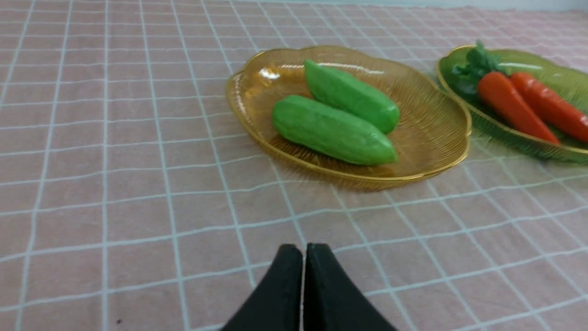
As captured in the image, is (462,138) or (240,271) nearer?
(240,271)

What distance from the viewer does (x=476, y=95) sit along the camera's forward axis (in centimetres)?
51.8

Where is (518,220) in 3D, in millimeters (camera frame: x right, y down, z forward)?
(200, 44, 374)

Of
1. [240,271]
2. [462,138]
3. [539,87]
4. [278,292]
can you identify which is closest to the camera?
[278,292]

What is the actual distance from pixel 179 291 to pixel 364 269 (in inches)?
5.21

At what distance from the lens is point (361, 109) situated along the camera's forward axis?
40.8cm

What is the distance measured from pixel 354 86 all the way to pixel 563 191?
9.19 inches

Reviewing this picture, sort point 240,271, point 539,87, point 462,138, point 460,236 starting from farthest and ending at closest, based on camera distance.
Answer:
point 539,87, point 462,138, point 460,236, point 240,271

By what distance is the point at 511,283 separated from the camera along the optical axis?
31.6cm

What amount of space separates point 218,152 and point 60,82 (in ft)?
0.663

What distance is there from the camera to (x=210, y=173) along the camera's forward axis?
365 mm

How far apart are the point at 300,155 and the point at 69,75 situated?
274 mm

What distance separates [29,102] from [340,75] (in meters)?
0.311

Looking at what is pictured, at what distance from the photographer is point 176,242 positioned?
0.306 m

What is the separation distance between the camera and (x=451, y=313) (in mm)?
289

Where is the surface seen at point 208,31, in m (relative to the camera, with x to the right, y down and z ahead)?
(-0.121, -0.193, 0.579)

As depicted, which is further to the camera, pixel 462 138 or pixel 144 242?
pixel 462 138

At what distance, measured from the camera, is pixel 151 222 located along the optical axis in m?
0.316

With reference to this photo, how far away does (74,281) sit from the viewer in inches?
10.71

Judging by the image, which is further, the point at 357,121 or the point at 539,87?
the point at 539,87

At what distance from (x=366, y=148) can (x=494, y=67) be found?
11.35 inches

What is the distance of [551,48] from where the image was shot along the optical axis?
0.762m

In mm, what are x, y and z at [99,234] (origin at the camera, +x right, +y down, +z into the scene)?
(-142, 46, 302)
